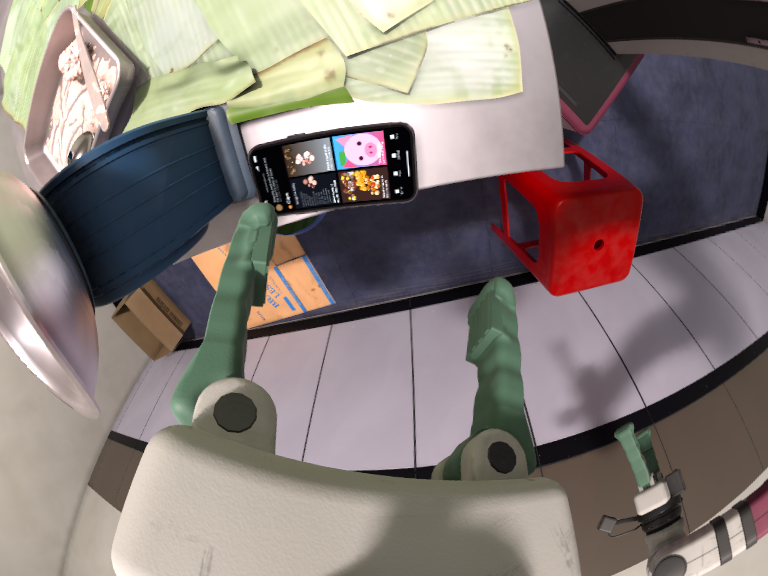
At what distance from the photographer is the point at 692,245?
0.851m

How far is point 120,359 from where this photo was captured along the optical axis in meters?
1.260

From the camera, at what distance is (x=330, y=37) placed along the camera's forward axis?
0.167 m

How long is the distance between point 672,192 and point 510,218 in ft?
2.987

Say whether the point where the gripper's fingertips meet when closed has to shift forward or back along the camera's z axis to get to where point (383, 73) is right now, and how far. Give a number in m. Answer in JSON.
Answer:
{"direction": "forward", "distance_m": 0.051}

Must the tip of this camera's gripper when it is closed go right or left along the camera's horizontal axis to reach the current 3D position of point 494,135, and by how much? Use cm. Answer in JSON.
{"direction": "right", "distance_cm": 9.6}

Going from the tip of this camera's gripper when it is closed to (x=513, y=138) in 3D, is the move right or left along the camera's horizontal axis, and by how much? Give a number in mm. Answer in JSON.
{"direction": "right", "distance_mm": 114}

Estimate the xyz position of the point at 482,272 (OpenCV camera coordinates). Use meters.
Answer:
(0.407, -0.064, 1.151)

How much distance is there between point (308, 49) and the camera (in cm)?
17.1

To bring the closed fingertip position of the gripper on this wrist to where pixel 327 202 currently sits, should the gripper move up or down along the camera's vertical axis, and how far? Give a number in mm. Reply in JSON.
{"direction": "up", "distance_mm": 65}

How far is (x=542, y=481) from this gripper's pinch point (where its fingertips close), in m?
0.109

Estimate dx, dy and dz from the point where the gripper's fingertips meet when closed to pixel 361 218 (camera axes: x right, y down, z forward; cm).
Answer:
(-8.1, -24.2, 89.6)

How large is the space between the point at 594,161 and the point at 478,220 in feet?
1.595

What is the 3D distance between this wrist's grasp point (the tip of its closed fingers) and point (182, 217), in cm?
16.1

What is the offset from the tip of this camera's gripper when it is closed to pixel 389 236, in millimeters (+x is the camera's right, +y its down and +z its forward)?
(22, -182, 937)

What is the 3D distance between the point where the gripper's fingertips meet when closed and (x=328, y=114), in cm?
15.9

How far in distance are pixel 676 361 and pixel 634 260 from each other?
560mm

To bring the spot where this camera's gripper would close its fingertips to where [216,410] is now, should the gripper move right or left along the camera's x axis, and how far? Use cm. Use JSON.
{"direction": "left", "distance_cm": 3.3}

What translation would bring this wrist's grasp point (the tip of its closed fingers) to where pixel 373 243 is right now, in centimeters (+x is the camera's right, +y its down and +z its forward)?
(-3.9, -15.8, 95.7)

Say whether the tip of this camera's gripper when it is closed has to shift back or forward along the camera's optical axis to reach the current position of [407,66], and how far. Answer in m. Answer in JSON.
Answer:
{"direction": "forward", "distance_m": 0.046}
